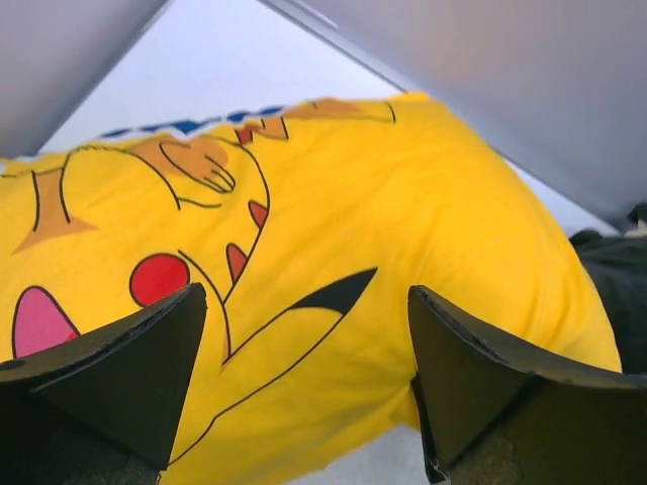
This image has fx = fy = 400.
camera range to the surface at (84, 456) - 74mm
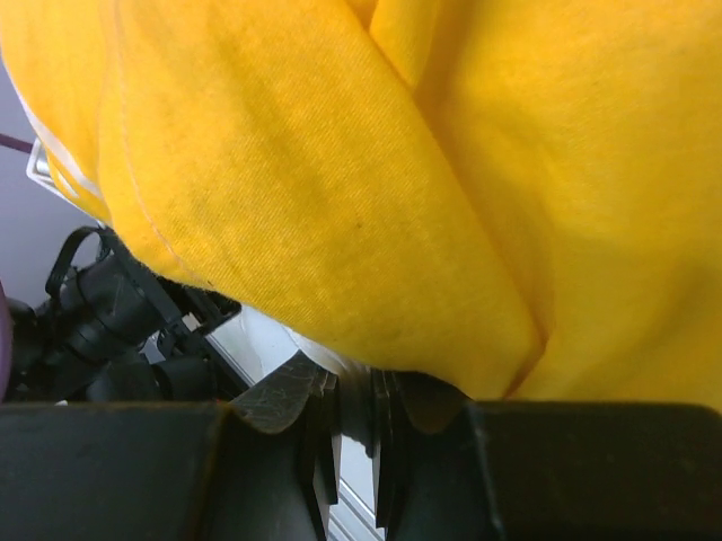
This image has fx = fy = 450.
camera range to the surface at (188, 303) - 274mm
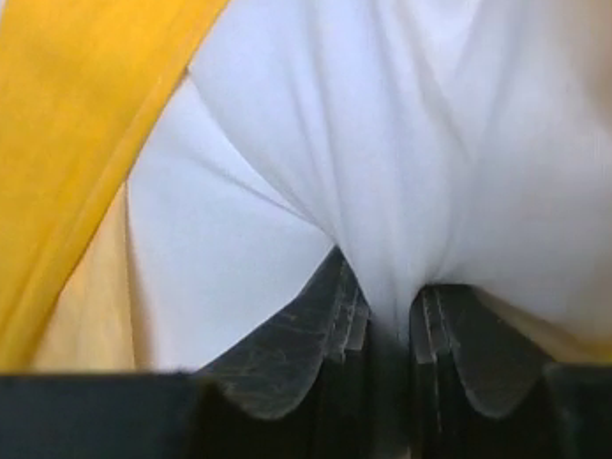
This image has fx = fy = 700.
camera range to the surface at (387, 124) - 115mm
